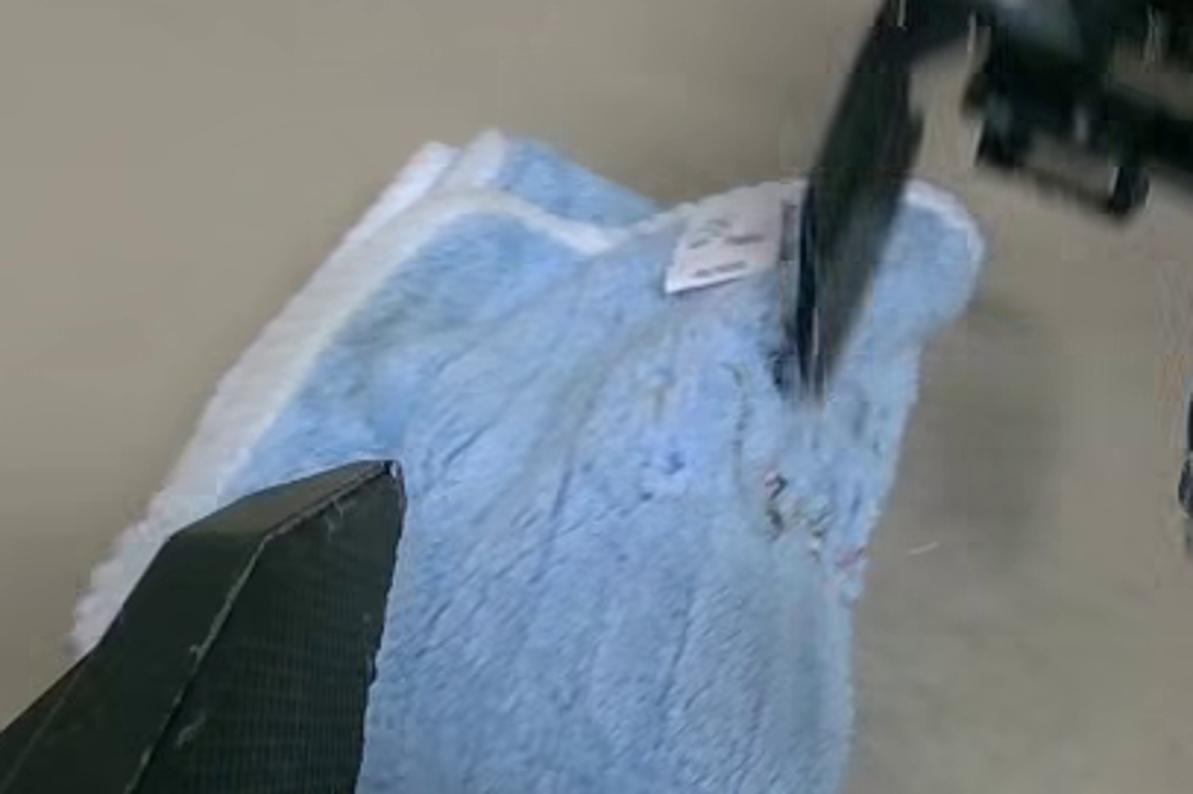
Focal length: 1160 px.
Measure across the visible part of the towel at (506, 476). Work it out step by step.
Actual size ≈ 11.7 cm
Opposite edges: (209, 399), (864, 570)
Size in pixels = sqrt((864 - 209)^2 + (570 - 399)^2) = 677 px
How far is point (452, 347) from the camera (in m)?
0.198
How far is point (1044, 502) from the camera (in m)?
0.242
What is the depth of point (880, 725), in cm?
19.8
